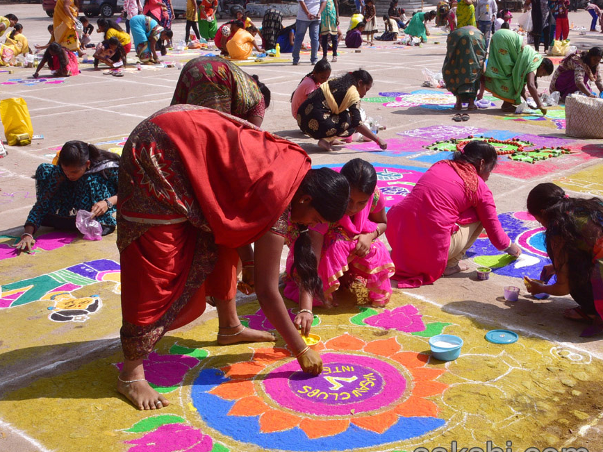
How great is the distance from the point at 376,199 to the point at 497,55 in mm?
6043

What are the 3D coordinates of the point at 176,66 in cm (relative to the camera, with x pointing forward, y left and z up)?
(1504, 264, 336)

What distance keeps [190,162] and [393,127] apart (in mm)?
6412

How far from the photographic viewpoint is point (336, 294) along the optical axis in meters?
4.28

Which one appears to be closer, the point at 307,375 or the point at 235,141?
the point at 235,141

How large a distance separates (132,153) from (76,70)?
11.9 m

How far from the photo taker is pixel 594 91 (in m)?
9.63

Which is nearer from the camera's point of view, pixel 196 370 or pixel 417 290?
pixel 196 370

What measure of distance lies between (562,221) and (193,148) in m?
1.97

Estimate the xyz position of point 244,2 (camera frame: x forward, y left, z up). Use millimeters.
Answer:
(32487, 2574, 10144)

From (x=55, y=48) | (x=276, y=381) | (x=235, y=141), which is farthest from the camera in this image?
(x=55, y=48)

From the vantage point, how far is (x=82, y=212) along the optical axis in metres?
5.18

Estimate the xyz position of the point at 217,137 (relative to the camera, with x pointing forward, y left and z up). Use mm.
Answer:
(2806, 329, 349)

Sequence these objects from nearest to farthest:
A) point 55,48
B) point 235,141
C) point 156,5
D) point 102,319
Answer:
point 235,141 → point 102,319 → point 55,48 → point 156,5

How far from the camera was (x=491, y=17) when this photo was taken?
1579 cm

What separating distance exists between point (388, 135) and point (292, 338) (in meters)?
5.72

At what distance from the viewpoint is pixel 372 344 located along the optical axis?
3684mm

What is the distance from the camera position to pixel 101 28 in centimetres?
1411

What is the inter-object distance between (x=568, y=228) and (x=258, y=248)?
5.55 feet

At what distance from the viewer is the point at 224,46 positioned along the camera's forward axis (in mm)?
15639

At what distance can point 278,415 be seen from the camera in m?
3.04

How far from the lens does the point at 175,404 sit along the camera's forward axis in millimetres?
3130

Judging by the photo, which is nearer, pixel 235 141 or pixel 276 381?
pixel 235 141
